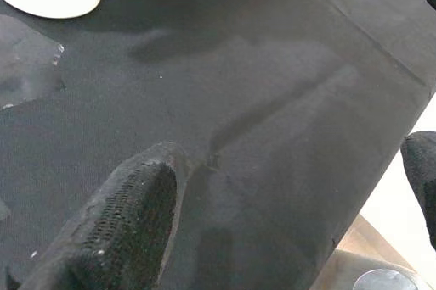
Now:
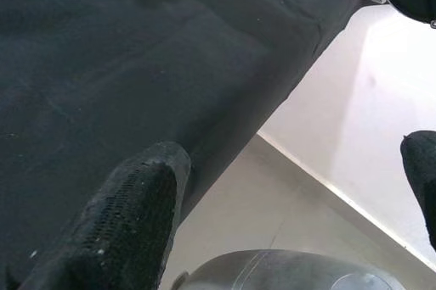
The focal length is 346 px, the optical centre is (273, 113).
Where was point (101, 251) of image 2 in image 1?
on the gripper
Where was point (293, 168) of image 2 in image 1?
hidden
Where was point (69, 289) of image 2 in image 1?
on the gripper
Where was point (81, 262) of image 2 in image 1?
on the gripper
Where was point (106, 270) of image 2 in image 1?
on the gripper
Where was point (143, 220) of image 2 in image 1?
on the gripper
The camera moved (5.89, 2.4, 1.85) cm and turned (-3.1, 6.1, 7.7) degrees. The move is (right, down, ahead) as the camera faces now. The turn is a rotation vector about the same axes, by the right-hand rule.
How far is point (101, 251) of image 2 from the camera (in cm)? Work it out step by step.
Match in image 1: it moves with the camera, so can't triangulate
Depth ~ 6.0 cm
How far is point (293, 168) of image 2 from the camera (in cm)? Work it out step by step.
Match in image 1: hidden, so can't triangulate
Depth ~ 113.9 cm
